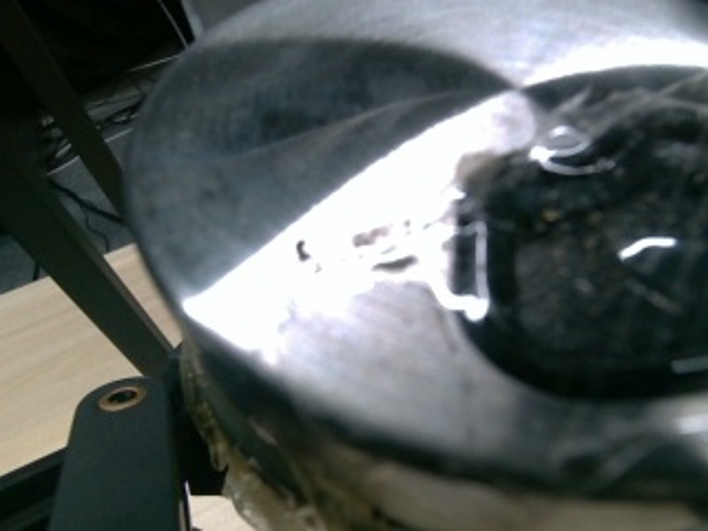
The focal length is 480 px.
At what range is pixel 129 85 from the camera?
75.04 inches

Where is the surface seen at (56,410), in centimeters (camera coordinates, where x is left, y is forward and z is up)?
(18.5, 31.3, -9.1)

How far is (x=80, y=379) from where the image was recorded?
1.074ft

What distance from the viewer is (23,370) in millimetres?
340

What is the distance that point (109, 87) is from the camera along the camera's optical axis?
1882 millimetres

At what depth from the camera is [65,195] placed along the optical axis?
1.553 m

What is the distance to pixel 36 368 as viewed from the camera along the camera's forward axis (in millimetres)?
339

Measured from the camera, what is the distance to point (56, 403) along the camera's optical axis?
31.7 centimetres

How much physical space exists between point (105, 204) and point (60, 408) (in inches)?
52.21

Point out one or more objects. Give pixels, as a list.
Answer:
- shelf post (56, 209)

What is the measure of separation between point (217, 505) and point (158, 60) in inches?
78.31

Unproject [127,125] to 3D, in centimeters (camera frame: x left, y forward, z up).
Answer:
(81.5, 179.8, 50.8)

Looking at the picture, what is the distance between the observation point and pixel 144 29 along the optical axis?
1.792 m
